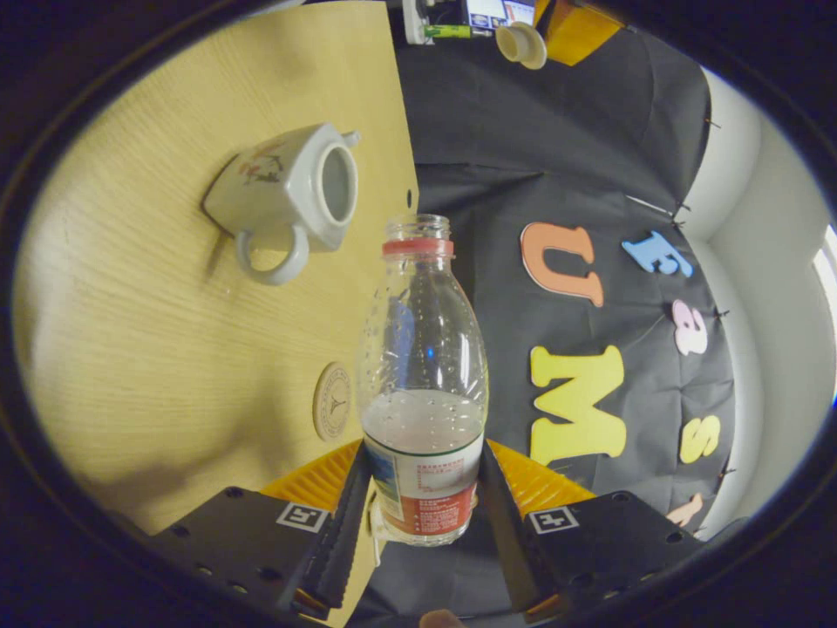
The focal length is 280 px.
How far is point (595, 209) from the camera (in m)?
0.977
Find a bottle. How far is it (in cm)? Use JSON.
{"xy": [422, 358], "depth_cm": 10.3}
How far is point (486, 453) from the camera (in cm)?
12.1
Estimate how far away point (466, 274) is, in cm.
76.8
